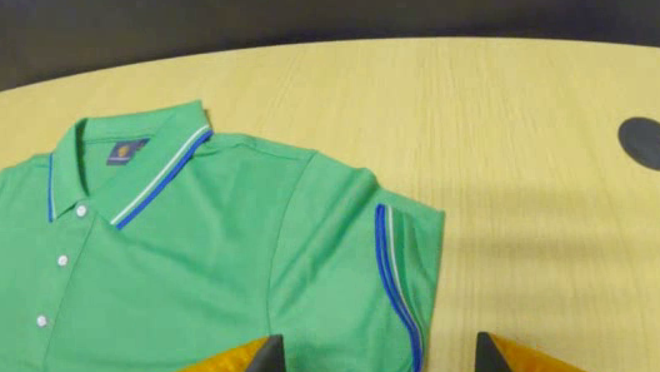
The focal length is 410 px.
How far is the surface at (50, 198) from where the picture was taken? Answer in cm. Seen from the camera, the surface at (50, 198) lies at a depth of 29 cm.
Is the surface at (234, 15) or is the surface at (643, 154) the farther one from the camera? Ranking the surface at (234, 15) and the surface at (643, 154) by depth, the farther comes out as the surface at (234, 15).
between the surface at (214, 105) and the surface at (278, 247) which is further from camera Out of the surface at (214, 105) and the surface at (278, 247), the one further from the camera is the surface at (214, 105).
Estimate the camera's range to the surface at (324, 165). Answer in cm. Measured from the camera, the surface at (324, 165) is 26 cm away.
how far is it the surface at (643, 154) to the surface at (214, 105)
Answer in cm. The direct distance between the surface at (643, 154) and the surface at (214, 105) works out to 34 cm.
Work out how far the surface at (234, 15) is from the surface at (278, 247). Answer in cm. Measured point to point, the surface at (234, 15) and the surface at (278, 247) are 28 cm apart.
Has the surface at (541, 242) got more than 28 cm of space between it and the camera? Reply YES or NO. NO
